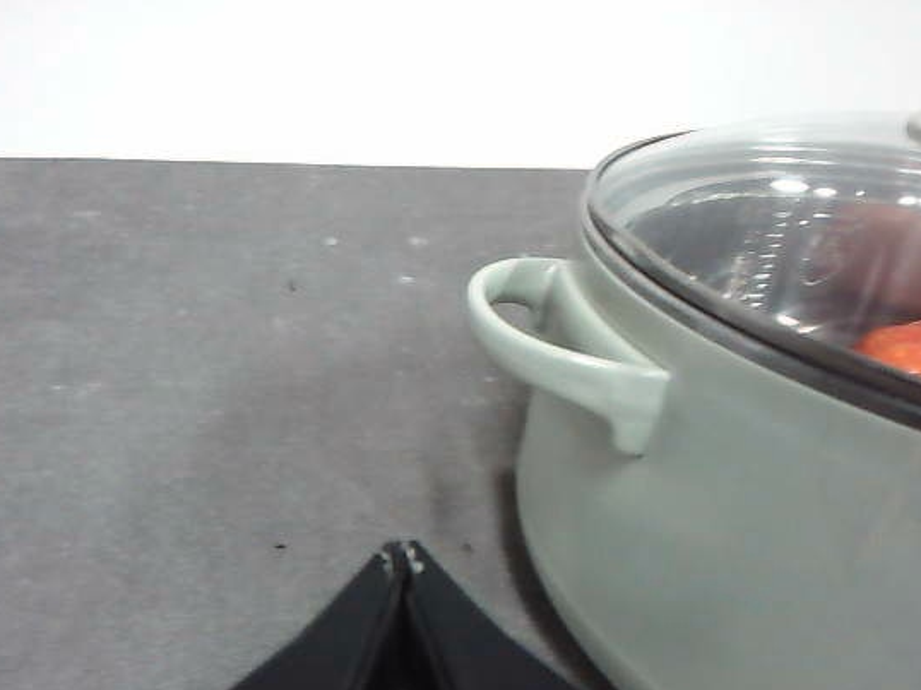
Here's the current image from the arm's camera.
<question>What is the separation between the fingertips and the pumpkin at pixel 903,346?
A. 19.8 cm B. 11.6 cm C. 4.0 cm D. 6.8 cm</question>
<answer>A</answer>
